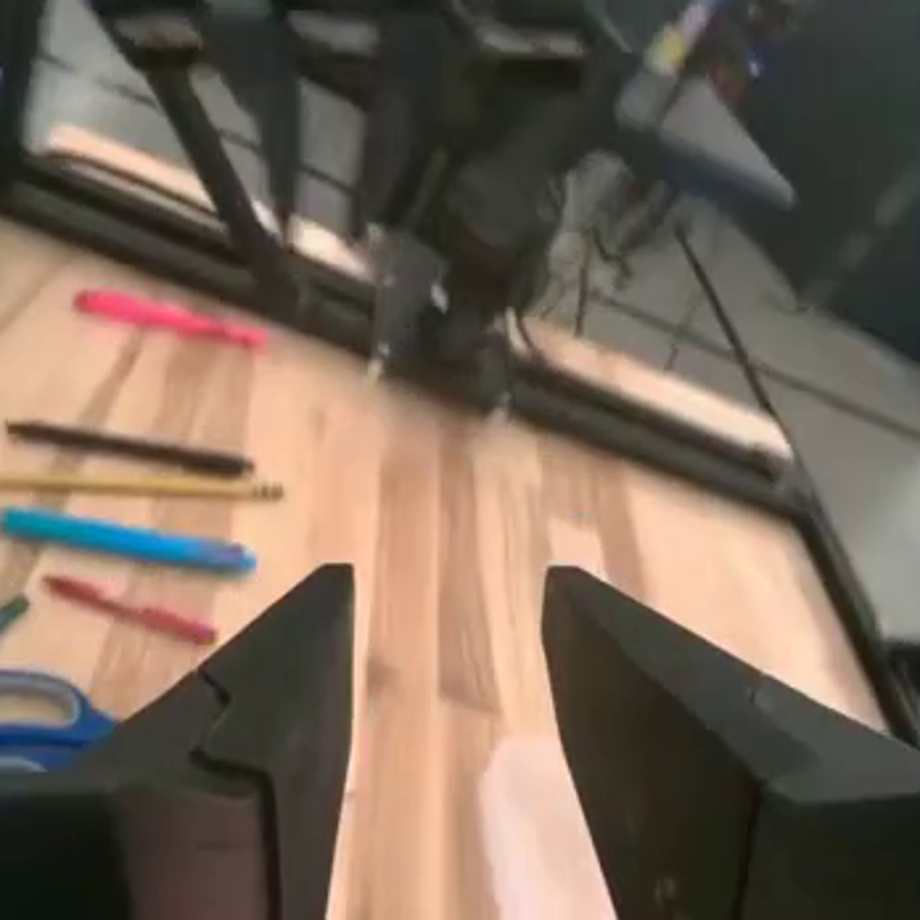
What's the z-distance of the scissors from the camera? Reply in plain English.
Estimated at 347 mm.
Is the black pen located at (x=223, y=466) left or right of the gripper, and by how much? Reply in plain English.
Probably 101 mm to the left.
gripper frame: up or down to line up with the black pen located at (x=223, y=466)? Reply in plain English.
Move down.
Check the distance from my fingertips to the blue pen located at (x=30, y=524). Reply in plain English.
Approximately 368 mm.
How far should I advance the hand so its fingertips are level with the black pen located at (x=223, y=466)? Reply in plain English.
390 mm.
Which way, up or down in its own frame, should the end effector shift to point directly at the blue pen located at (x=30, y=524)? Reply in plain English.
The gripper should go down.
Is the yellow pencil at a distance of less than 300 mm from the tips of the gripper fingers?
No
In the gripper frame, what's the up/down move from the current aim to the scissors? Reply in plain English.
About 179 mm down.
